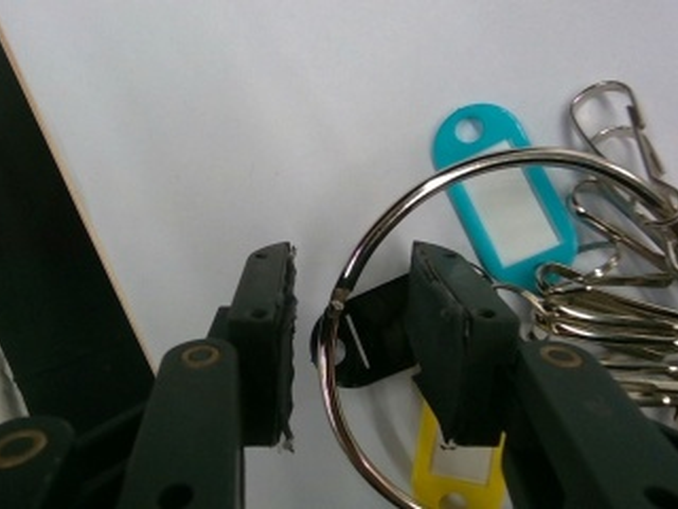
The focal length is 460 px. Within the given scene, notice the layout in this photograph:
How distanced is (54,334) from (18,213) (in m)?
0.067

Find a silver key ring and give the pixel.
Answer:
[390,217]

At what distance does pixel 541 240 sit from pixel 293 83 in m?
0.078

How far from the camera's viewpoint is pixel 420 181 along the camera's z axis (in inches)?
4.86

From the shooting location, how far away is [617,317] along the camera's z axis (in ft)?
0.362

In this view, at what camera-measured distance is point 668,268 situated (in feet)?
0.365

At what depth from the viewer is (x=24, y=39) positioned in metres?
0.142

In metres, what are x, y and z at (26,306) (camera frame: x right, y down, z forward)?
(-0.161, 0.027, 0.226)

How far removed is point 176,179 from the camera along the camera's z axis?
133mm

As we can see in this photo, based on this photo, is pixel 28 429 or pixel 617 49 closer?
pixel 28 429

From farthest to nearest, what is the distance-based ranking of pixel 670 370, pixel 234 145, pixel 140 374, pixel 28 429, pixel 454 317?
1. pixel 140 374
2. pixel 234 145
3. pixel 670 370
4. pixel 454 317
5. pixel 28 429

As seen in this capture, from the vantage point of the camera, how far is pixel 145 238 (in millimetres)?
133

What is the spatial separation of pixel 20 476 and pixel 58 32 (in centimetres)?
14.3

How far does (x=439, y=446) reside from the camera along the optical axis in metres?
0.116

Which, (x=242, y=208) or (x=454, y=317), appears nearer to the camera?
(x=454, y=317)

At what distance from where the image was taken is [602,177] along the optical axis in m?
0.112

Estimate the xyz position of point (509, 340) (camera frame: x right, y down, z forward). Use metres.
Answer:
(0.026, 0.013, 0.072)

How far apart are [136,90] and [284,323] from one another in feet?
0.321
